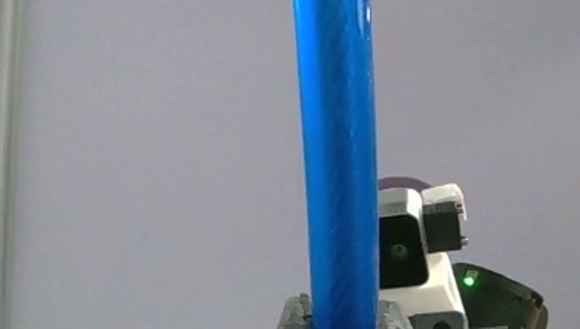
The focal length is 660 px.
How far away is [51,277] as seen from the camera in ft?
3.171

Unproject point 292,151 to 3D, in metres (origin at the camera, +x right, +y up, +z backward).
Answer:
(0.005, 0.015, -0.853)

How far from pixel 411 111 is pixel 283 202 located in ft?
0.661

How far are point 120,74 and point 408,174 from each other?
1.338ft

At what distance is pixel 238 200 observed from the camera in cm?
87.8

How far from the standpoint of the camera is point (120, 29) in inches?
36.18

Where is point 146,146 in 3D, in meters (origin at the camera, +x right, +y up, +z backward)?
(-0.188, 0.021, -0.915)

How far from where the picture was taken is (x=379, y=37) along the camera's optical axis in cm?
81.1

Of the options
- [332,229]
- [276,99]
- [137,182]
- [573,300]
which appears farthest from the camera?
[137,182]

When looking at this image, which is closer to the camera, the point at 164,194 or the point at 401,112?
the point at 401,112

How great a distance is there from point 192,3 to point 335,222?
81.8 centimetres

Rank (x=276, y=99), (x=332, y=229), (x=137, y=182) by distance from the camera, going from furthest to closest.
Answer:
(x=137, y=182) → (x=276, y=99) → (x=332, y=229)

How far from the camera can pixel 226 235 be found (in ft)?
2.902

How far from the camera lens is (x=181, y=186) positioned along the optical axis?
90.2 centimetres

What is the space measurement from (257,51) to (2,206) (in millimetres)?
429

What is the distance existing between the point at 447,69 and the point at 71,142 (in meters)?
0.517

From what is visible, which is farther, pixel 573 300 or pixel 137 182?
pixel 137 182

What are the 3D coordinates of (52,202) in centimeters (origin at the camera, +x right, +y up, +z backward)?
(-32.8, -5.5, -96.2)

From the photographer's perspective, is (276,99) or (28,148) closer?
(276,99)

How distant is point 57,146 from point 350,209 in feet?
2.984

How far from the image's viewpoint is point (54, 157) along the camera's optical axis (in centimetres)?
95.7

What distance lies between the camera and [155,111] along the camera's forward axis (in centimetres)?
90.9

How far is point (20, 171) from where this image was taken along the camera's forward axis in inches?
38.37
